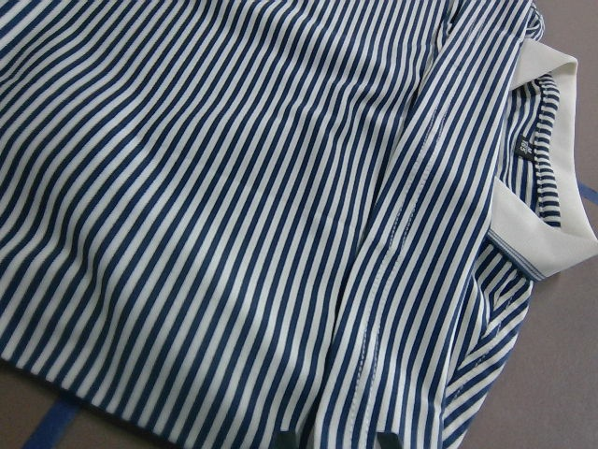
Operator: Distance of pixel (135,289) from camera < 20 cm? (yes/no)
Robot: yes
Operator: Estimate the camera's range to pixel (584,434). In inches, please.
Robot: 8.3 in
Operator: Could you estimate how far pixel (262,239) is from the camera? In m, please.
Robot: 0.202 m
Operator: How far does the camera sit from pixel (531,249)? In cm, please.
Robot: 22.8 cm
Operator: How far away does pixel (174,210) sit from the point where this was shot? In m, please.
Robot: 0.193 m
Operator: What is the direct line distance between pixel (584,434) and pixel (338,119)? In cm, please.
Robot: 20.3 cm
